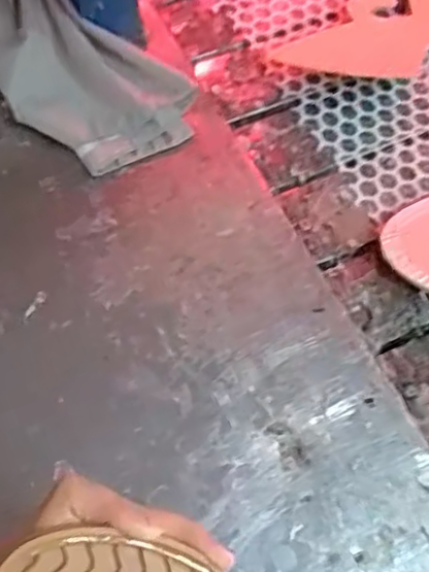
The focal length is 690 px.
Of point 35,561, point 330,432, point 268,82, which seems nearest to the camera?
point 35,561

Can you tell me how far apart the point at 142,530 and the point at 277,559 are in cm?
9.8

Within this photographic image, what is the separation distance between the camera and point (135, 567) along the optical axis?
289mm

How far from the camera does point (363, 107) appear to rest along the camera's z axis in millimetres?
524

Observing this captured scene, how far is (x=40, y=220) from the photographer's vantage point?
43.5 cm

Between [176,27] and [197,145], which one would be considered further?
[176,27]

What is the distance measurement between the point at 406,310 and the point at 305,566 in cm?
18.0

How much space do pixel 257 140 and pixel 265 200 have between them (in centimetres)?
7.3

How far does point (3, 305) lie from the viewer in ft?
1.337

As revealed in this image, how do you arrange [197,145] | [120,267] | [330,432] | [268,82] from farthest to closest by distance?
[268,82] > [197,145] > [120,267] > [330,432]

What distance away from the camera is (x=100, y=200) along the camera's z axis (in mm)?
443

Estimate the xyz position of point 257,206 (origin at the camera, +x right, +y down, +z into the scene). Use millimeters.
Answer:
(26, -49, 449)

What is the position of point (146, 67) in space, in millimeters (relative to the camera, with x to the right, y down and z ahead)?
(-46, -145, 480)

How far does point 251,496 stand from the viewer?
0.362 metres

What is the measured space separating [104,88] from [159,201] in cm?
9.0

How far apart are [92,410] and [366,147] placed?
10.73 inches

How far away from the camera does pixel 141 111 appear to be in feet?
1.535

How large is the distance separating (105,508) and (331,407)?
0.155m

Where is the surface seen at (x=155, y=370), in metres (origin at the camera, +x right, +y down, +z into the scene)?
(-0.034, 0.049, 0.392)

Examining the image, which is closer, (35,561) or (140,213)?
(35,561)

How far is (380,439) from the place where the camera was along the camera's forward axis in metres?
0.380

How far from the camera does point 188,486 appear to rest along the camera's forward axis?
36.2cm
